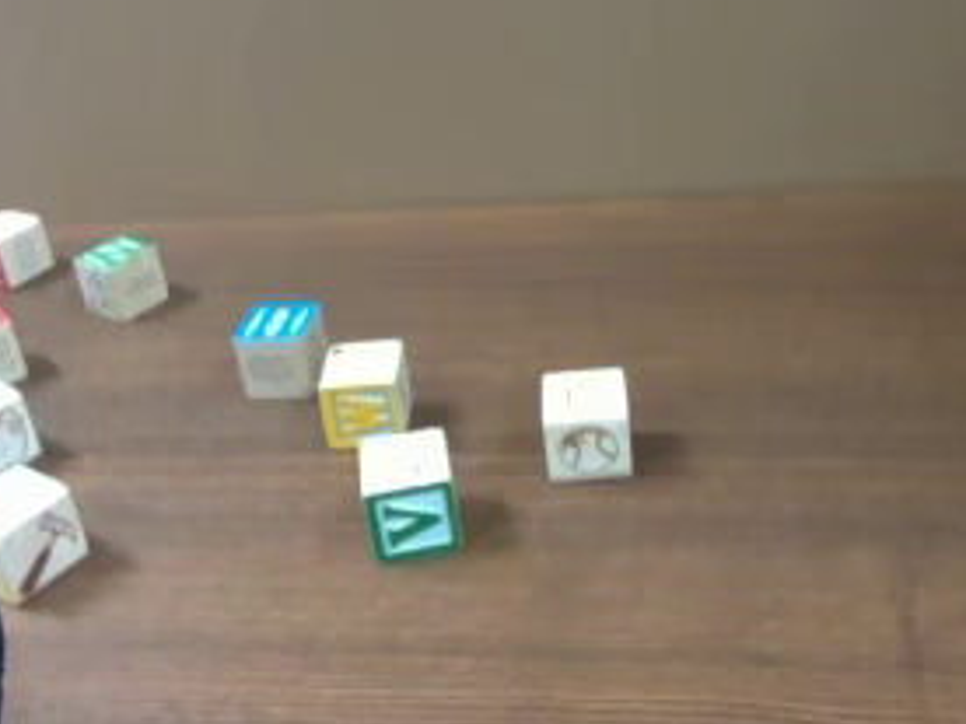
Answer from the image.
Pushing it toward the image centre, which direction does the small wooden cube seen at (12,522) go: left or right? Right.
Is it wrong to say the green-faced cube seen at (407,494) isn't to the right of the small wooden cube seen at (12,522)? Yes.
